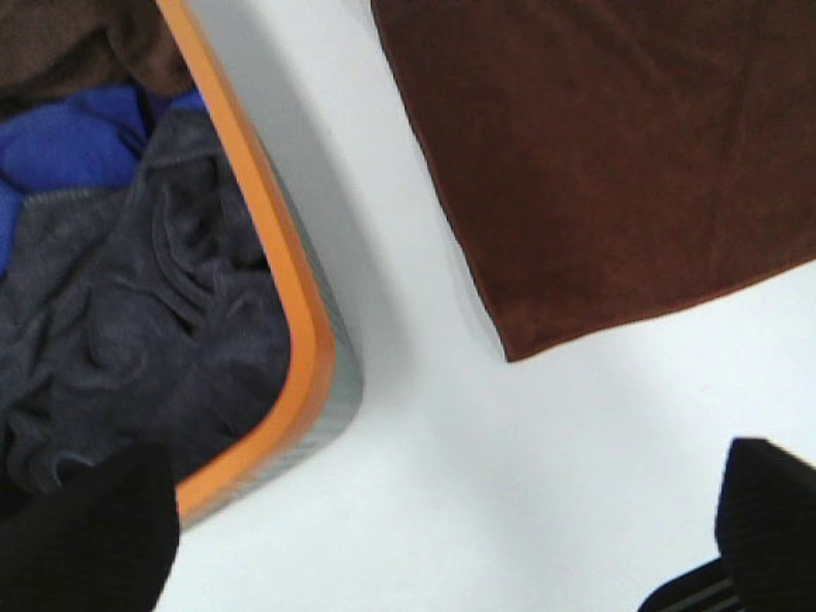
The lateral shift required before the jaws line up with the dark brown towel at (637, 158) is 13.2 centimetres right.
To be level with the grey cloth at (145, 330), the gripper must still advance 22.3 centimetres.
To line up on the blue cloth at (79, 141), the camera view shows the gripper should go up.
